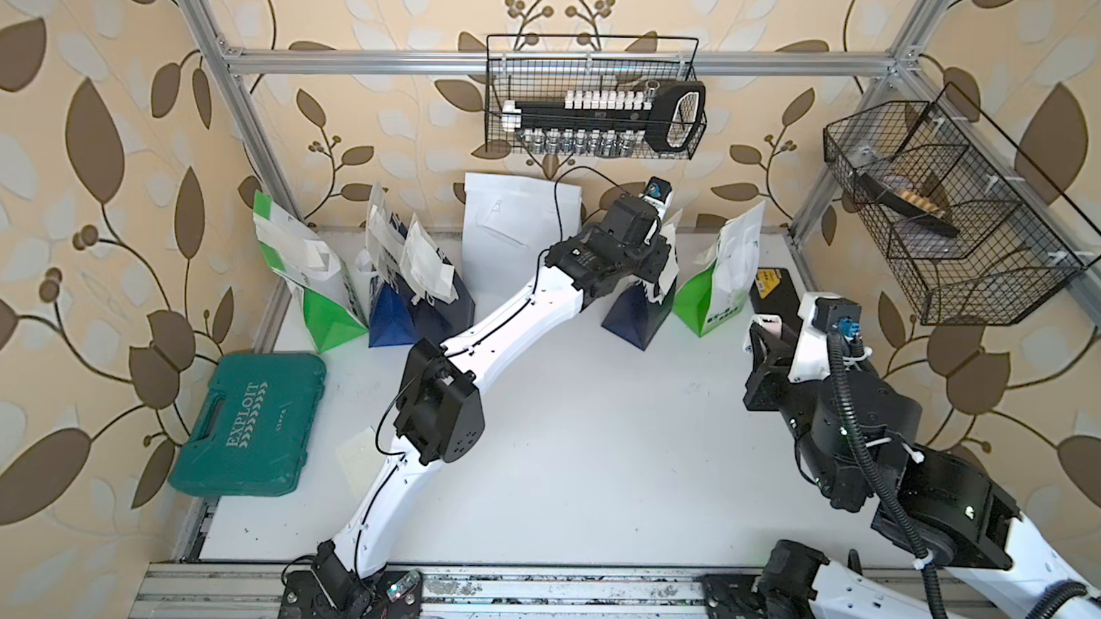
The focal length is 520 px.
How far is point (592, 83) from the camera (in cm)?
95.3
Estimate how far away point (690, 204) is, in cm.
120.5
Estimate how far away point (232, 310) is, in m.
1.019
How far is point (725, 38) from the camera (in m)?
0.914
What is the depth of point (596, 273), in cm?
63.9
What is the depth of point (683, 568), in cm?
78.1
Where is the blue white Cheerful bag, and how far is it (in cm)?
(393, 320), 100.8 cm
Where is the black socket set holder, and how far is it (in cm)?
(667, 115), 84.7 cm
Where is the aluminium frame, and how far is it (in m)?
(893, 70), 0.926 m
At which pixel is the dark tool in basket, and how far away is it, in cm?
(900, 192), 76.1 cm
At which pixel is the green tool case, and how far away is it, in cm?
(253, 432), 87.2 cm
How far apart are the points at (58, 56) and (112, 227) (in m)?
0.214
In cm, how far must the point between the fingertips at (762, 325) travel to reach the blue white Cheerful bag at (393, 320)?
65.5
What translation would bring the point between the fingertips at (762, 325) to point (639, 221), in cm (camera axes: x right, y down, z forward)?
-13.5, -12.9, 4.8
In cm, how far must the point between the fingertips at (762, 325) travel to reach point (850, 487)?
20.8
